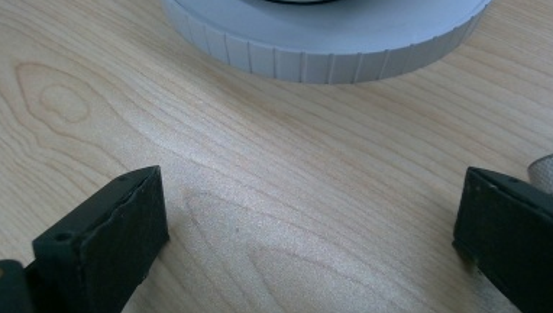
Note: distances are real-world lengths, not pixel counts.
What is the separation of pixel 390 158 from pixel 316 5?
2.67 inches

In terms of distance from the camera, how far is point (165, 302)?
0.09 meters

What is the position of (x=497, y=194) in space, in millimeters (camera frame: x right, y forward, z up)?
(49, 69, -9)

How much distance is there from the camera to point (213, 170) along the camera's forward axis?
10.7 centimetres

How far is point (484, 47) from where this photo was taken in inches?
5.16

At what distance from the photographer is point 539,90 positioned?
0.392 feet

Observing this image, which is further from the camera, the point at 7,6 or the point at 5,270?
the point at 7,6

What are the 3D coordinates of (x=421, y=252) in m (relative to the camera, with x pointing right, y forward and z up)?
(0.043, 0.093, -0.029)

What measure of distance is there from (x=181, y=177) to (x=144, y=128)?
0.03 m

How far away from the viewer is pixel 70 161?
11.0cm

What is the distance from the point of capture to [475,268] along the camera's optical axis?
0.09 metres

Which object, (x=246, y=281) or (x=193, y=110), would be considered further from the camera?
(x=193, y=110)

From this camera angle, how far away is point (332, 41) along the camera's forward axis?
115 mm

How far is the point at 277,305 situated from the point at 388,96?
84mm

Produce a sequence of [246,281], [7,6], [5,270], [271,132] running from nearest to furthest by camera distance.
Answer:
[5,270] < [246,281] < [271,132] < [7,6]

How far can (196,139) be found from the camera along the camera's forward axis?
113 millimetres

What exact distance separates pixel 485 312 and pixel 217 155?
0.09 meters

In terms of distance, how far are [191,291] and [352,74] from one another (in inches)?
3.64

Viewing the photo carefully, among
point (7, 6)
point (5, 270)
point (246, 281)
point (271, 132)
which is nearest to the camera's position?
point (5, 270)

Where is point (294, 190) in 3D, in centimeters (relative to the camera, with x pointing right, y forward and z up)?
(0.6, 10.3, -1.1)

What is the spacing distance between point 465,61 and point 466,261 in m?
0.08

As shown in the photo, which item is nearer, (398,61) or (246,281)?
(246,281)

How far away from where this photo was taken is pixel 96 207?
2.40 inches
